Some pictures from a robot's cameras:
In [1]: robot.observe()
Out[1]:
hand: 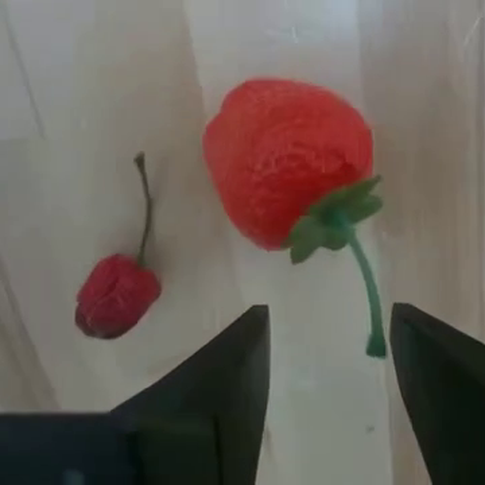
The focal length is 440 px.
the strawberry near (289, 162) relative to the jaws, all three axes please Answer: 0.011 m left, 0.041 m up, 0.010 m back
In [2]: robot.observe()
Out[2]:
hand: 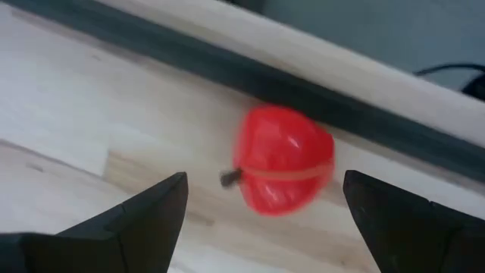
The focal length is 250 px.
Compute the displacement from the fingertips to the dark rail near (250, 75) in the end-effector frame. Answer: 0.006 m left, 0.039 m up, 0.054 m forward
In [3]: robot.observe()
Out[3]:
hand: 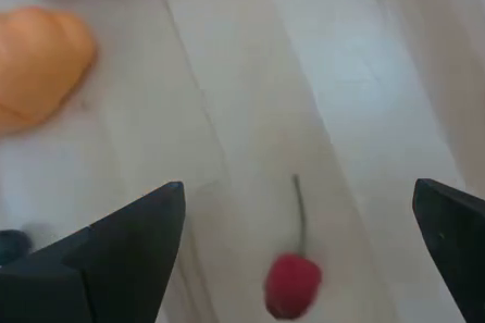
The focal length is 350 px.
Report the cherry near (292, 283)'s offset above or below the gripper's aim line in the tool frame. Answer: 0.037 m down
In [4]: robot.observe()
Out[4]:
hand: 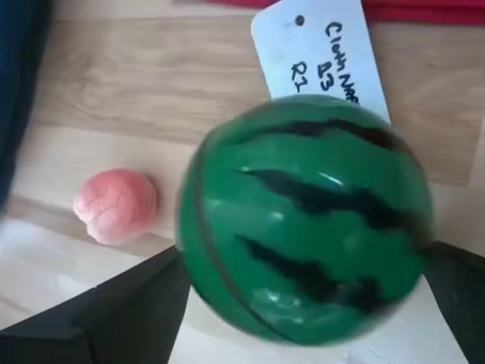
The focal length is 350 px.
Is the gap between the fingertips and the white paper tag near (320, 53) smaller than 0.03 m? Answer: no
